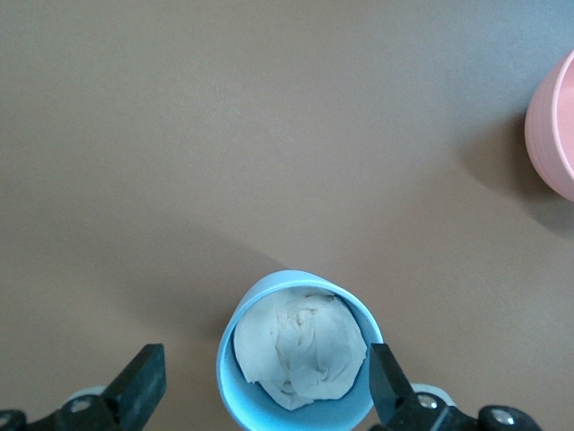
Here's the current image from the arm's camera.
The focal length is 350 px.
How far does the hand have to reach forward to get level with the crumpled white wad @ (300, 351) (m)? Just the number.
0.021

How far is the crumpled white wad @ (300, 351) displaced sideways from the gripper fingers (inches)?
right: 0.6

